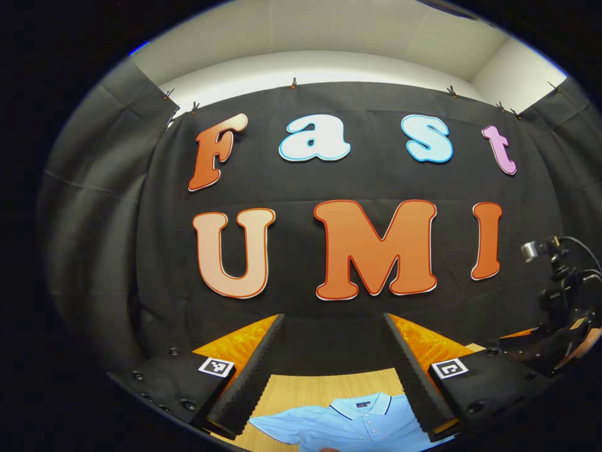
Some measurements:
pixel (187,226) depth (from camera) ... 68.5 centimetres
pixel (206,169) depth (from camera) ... 70.6 centimetres
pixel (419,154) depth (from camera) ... 56.2 centimetres
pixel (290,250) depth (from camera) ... 60.4 centimetres
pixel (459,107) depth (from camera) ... 53.7 centimetres
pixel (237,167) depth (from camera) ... 66.9 centimetres
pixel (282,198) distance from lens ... 62.7 centimetres
